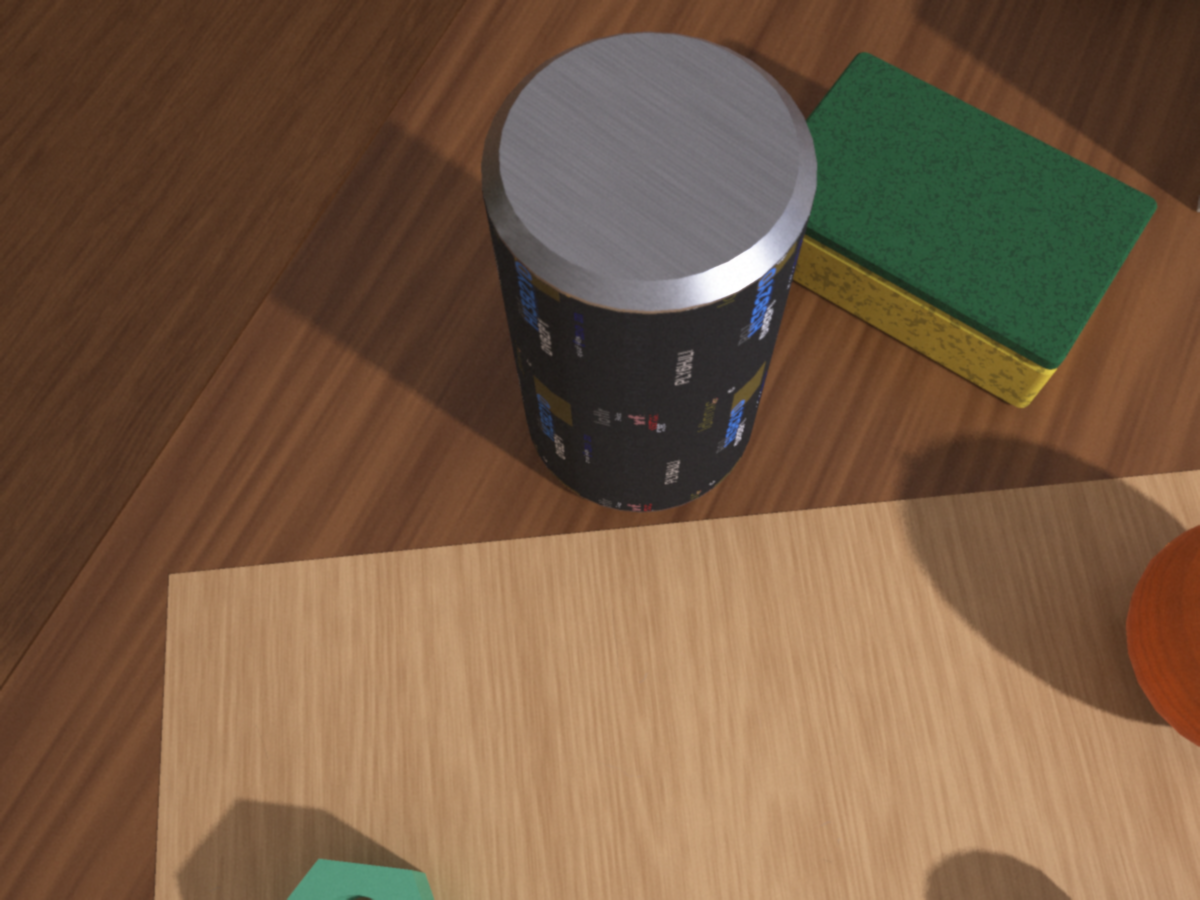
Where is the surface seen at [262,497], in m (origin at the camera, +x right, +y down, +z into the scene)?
(-0.096, 0.014, 0.325)

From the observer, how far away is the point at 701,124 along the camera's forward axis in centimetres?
22.2

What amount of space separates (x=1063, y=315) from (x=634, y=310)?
152 millimetres

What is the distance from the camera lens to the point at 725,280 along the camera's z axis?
0.693 ft

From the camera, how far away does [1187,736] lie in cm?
27.3

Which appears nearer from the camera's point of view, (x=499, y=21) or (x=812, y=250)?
(x=812, y=250)

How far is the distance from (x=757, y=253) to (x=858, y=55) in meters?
0.16

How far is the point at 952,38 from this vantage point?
0.38 metres

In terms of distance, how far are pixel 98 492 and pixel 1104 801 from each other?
47.51 inches

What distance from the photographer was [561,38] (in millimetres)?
386

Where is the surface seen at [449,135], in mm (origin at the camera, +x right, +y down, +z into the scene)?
(-49, -103, 371)

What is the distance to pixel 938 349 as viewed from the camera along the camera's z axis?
0.33 metres

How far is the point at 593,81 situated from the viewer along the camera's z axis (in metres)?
0.23

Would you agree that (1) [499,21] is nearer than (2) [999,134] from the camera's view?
No

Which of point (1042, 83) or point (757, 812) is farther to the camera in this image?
point (1042, 83)

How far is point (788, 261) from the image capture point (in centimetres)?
22.2

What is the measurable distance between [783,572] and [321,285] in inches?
6.48

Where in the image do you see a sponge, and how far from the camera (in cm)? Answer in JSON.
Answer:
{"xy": [959, 229], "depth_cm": 31.7}
